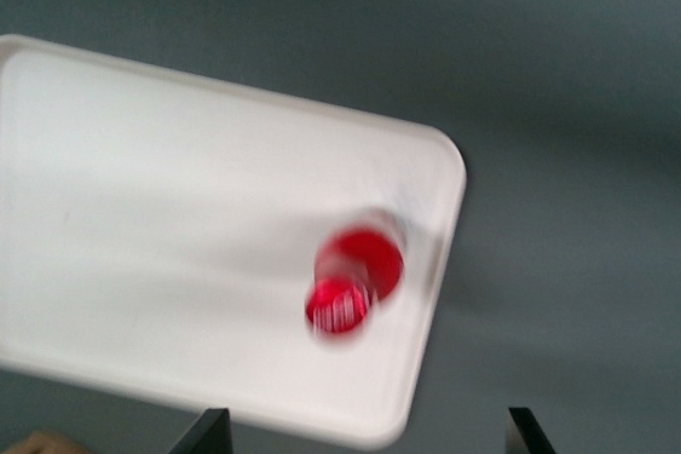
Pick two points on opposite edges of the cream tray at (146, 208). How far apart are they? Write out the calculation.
True size: about 27.9 cm
Opposite edges: (168, 403), (238, 86)
Size in pixels = sqrt((238 - 168)^2 + (403 - 86)^2) = 325 px
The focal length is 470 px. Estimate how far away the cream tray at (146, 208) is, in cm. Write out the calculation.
Distance = focal length * true size / size in pixels = 470 * 27.9 / 325 = 40.3 cm
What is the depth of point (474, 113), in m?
0.357
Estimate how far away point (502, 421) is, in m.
0.407
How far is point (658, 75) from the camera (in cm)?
34.8
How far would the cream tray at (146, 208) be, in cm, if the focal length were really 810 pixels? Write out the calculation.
Distance = focal length * true size / size in pixels = 810 * 27.9 / 325 = 69.5 cm
